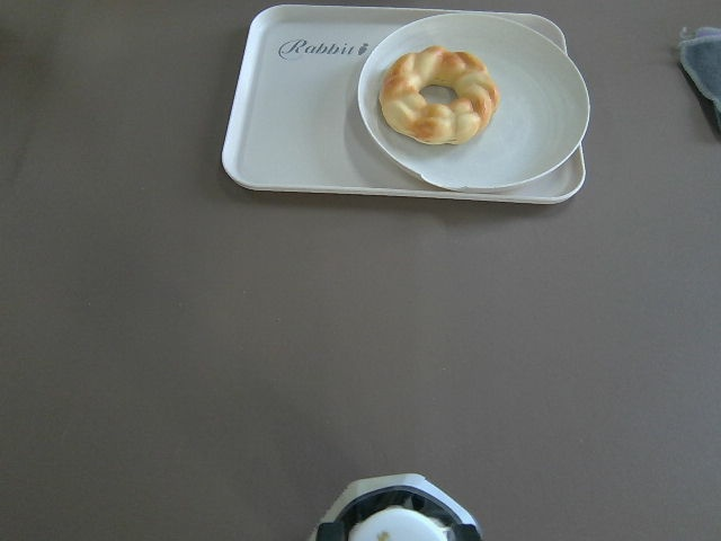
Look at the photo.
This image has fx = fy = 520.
the spot at (x=696, y=201) depth value: 0.439 metres
the spot at (x=278, y=89) vs the spot at (x=3, y=413) farther: The spot at (x=278, y=89)
distance from camera to the spot at (x=138, y=455): 0.351 metres
depth reading for the spot at (x=46, y=433): 0.357 metres
depth reading for the spot at (x=233, y=174): 0.441 metres
